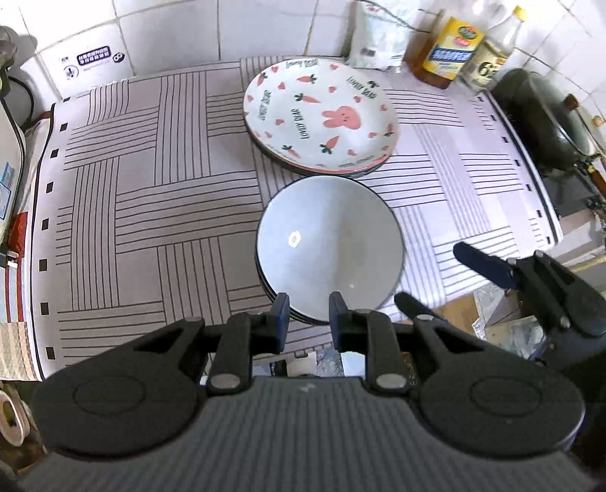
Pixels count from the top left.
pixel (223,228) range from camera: 12.1 in
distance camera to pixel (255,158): 13.4 in
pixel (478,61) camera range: 15.7 in
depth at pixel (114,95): 13.1 in
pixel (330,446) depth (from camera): 1.6 in
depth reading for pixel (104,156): 12.1 in
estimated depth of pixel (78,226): 10.8 in
